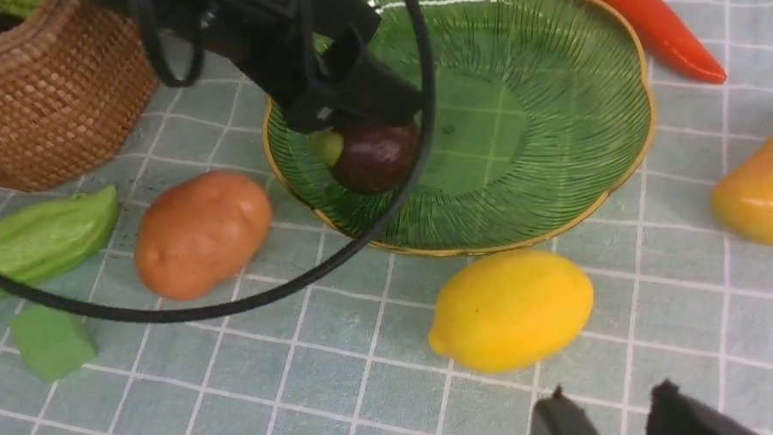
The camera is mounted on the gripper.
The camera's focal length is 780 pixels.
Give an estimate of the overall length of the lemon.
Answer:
Taking its longest dimension, the lemon measures about 9.1 cm.
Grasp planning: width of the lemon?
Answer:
Edge to edge, the lemon spans 6.1 cm.
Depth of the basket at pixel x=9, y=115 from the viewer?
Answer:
The basket at pixel x=9, y=115 sits 49.5 cm from the camera.
